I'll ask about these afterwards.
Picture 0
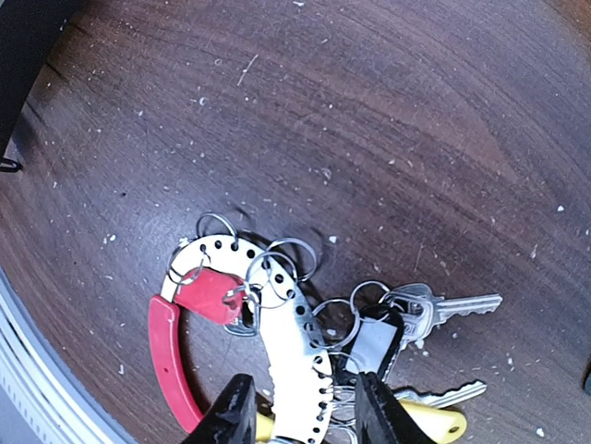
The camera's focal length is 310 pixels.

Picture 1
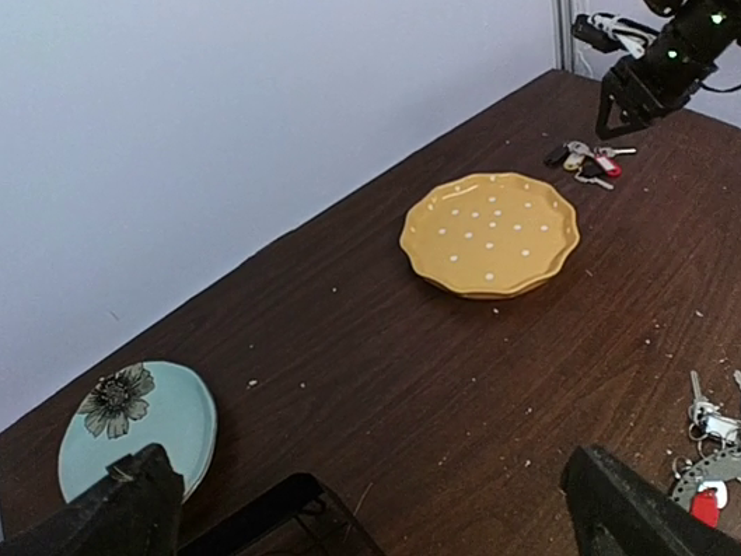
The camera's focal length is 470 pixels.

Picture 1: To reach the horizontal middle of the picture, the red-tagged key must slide left.
